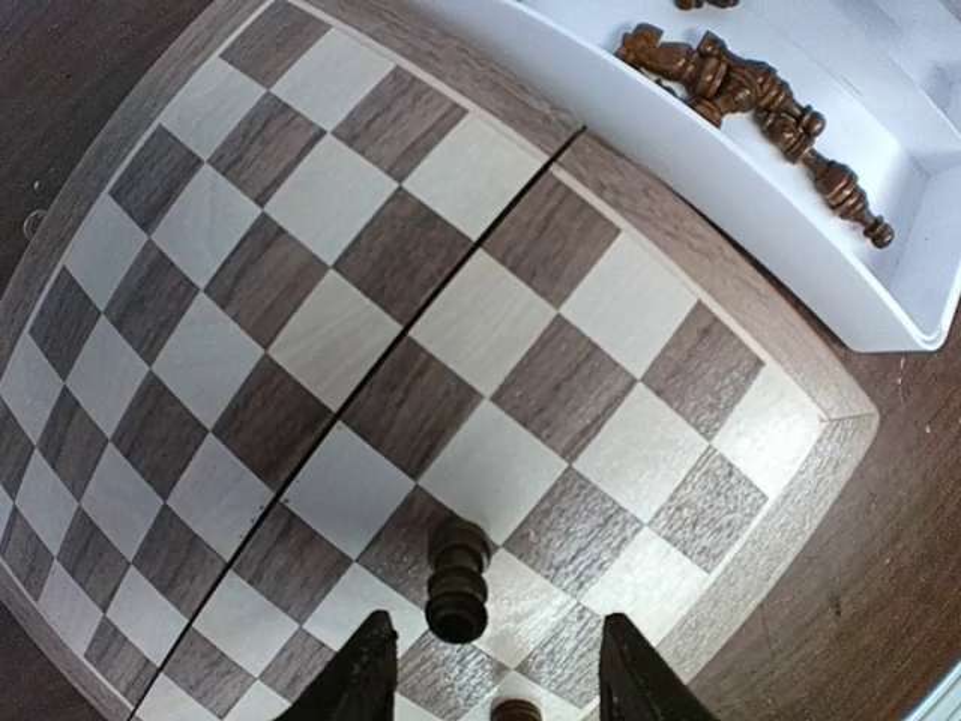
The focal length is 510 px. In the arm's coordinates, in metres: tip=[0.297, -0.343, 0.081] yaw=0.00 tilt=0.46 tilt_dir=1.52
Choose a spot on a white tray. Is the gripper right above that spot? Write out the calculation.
White tray: pixel (889, 105)
Spot straight below the gripper: (495, 567)
Offset right in the image ≈ 0.173 m
Offset up in the image ≈ 0.174 m
Image right, in the arm's axes = (cos(yaw), sin(yaw)) = (cos(0.00), sin(0.00)) = (1.000, 0.000)
Image up, in the arm's axes = (-sin(yaw), cos(yaw)) = (0.000, 1.000)
Move = offset right * image right + offset up * image up = 0.173 * (1.000, 0.000) + 0.174 * (0.000, 1.000) = (0.173, 0.174) m
New position = tip + move = (0.297, -0.343) + (0.173, 0.174) = (0.470, -0.169) m
Distance to move = sqrt(0.173^2 + 0.174^2) = 0.245 m
Lined up (within 0.02 m)? 0.245 >= 0.02, so no
